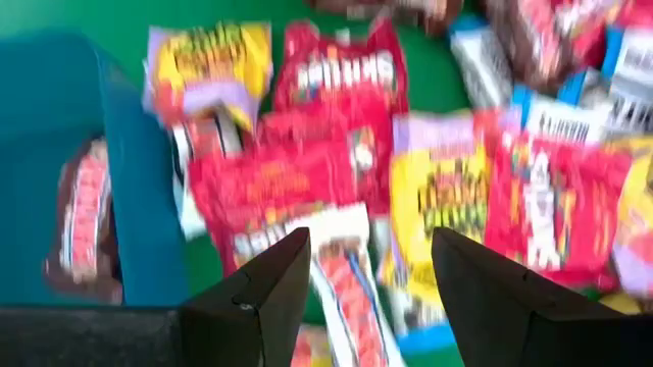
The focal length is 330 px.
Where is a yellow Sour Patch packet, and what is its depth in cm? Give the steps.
Location: (209, 62)
Endpoints: (147, 73), (269, 78)
Apparent size = sqrt((269 - 147)^2 + (78 - 73)^2) = 122 px
Actual size ≈ 6.4 cm
Distance from the camera = focal length * actual size / apparent size = 330 * 6.4 / 122 = 17.3 cm
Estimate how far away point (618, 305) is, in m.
0.17
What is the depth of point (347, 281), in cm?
17.2
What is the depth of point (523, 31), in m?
0.18
